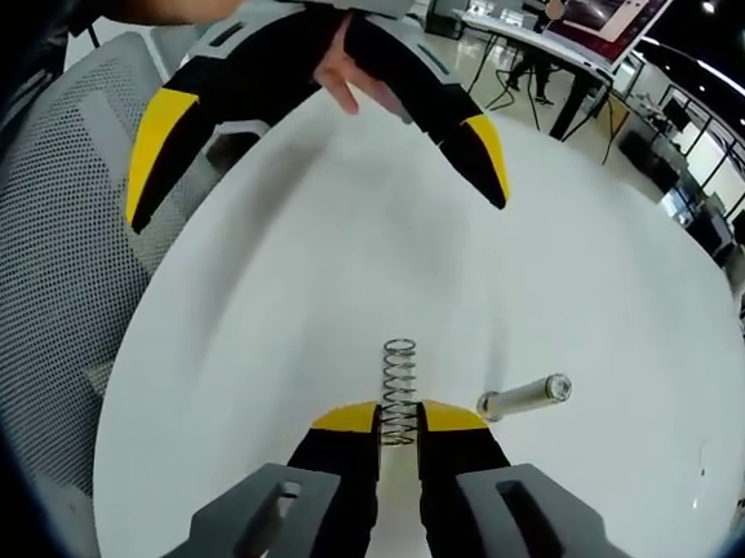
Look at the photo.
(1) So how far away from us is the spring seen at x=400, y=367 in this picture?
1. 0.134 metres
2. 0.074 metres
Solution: 1
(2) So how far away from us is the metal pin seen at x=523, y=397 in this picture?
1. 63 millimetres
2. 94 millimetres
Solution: 2
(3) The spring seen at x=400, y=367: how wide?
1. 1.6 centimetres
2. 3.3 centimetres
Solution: 1
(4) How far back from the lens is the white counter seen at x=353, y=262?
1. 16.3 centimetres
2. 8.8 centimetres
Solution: 1
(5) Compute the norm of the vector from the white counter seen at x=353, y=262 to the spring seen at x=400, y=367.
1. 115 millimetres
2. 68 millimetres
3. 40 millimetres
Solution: 2
